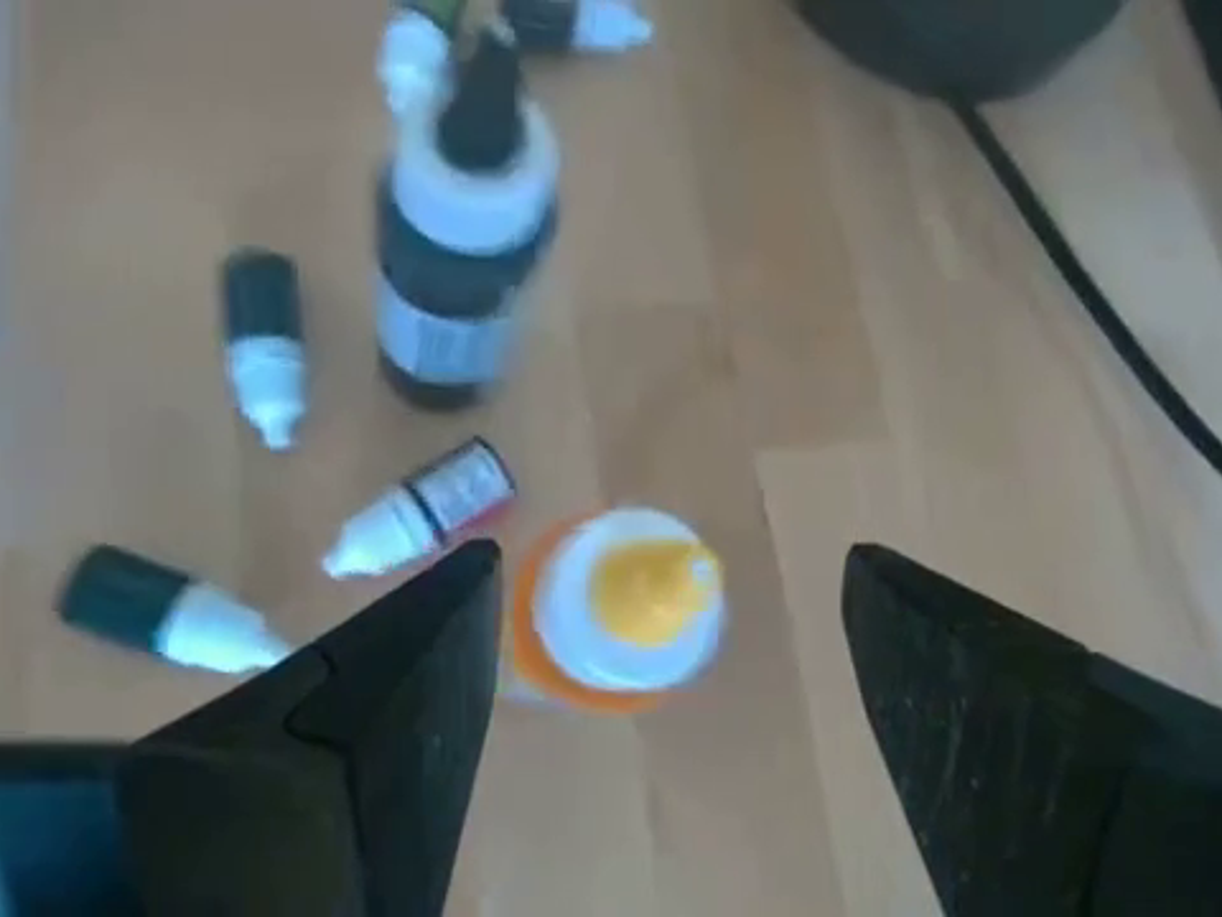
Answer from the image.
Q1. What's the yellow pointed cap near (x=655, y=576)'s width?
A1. about 1.8 centimeters

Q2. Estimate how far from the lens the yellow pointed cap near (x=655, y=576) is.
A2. about 11.2 centimeters

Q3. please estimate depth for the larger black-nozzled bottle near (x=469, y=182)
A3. about 13.7 centimeters

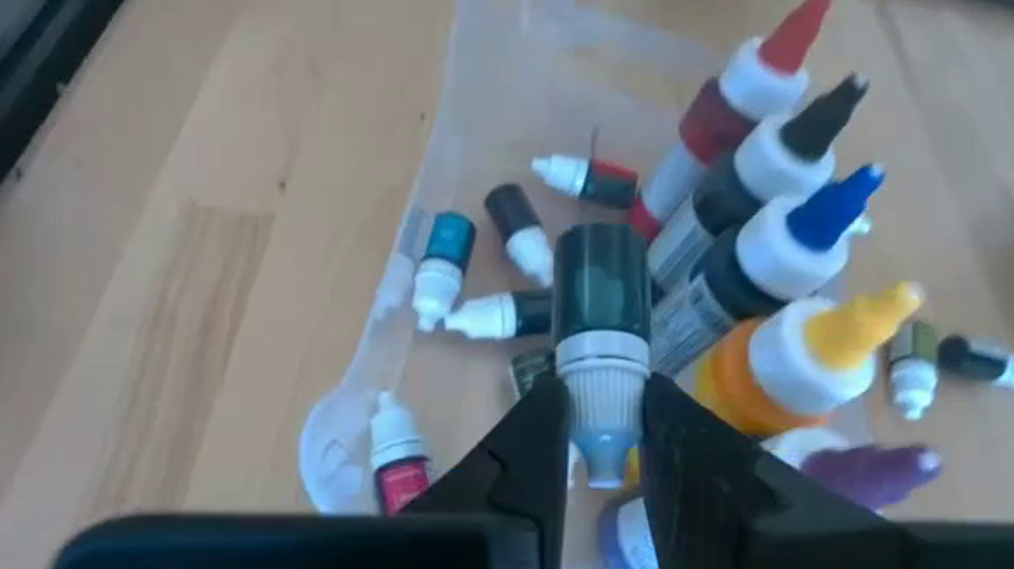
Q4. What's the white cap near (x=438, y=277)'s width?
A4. about 1.5 centimeters

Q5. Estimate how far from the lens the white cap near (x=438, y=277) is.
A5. about 21.2 centimeters

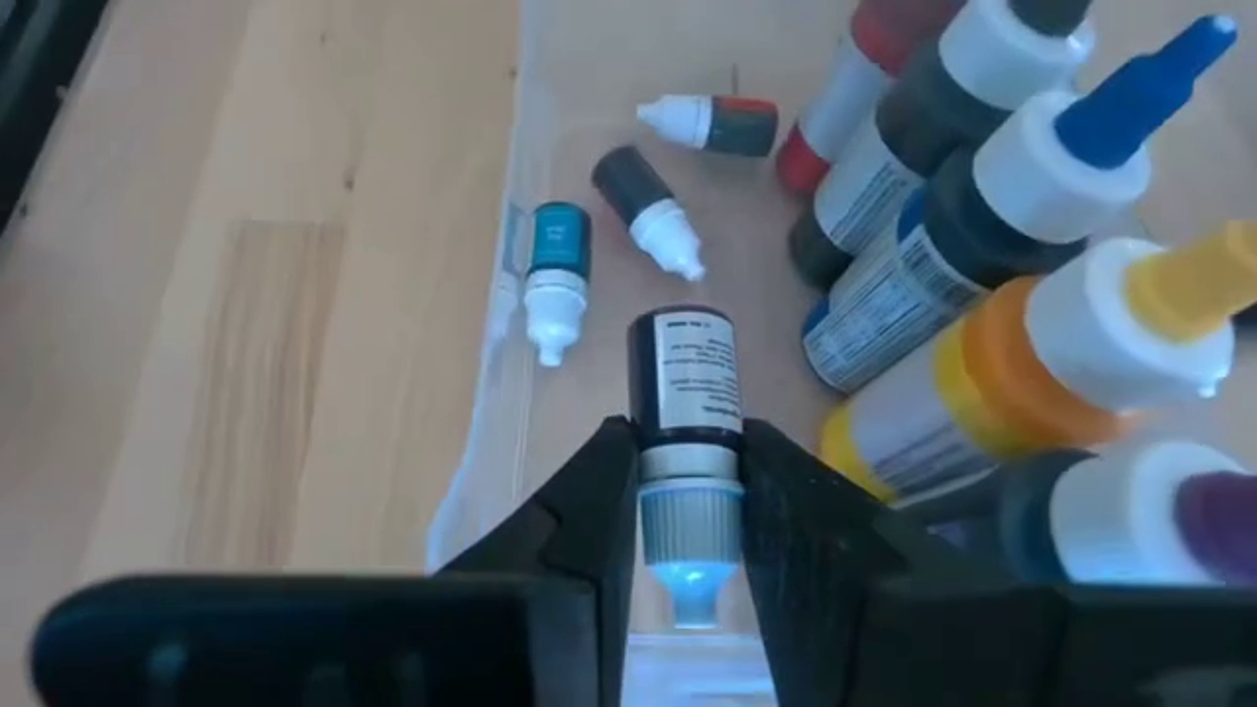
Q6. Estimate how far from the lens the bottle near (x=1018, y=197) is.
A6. about 12.2 centimeters

